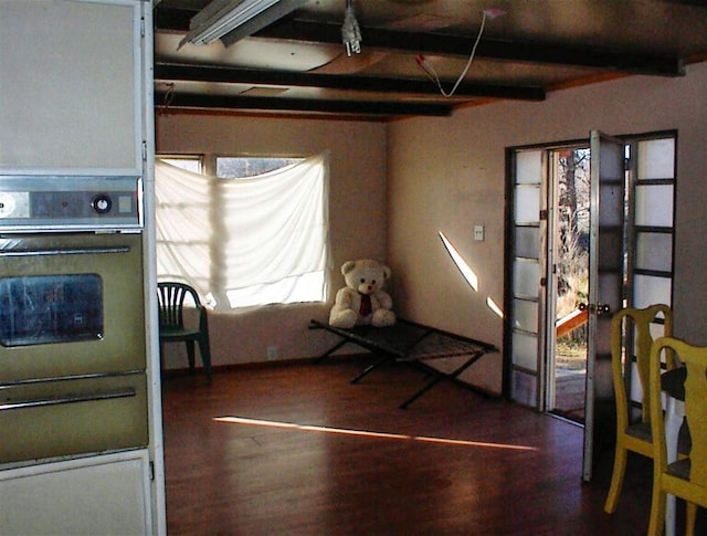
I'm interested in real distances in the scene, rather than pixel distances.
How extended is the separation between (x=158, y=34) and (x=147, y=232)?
1396mm

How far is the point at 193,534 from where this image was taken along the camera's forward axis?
133 inches

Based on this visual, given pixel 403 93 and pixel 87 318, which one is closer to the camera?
pixel 87 318

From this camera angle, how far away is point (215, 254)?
6379mm

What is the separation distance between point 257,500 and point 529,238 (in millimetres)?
2757

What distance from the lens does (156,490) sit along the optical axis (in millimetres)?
2467

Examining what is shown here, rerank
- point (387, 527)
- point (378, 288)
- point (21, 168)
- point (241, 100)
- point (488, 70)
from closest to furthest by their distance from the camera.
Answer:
point (21, 168)
point (387, 527)
point (488, 70)
point (241, 100)
point (378, 288)

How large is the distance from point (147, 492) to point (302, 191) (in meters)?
4.40

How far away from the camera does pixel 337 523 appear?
3.50 m

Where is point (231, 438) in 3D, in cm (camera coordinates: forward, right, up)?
(472, -76, -105)

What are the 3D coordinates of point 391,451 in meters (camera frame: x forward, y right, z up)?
(4.46, 0.22, -1.07)

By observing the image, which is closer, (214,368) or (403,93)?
(403,93)

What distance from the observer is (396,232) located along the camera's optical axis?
7.03 m

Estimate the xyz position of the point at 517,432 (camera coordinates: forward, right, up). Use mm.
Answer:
(4840, 1042, -1045)

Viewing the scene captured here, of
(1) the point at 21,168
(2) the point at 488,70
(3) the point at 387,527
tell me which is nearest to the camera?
(1) the point at 21,168

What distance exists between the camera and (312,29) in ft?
10.8

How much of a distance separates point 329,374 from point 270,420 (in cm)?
138

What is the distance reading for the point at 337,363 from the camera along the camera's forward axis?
22.5 feet

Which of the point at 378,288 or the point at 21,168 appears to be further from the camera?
the point at 378,288

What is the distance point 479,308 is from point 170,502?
296cm

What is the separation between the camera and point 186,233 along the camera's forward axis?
6.28 m

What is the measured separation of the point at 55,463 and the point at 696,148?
11.3 feet

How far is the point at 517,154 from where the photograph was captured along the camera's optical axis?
218 inches
